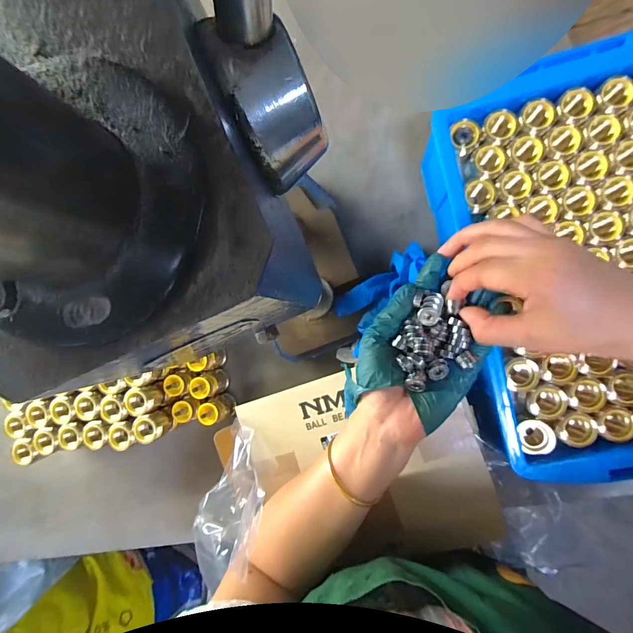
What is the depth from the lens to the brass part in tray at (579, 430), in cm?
32.2
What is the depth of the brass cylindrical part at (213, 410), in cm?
43.9
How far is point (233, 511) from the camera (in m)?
0.36
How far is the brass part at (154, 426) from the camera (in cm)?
41.5
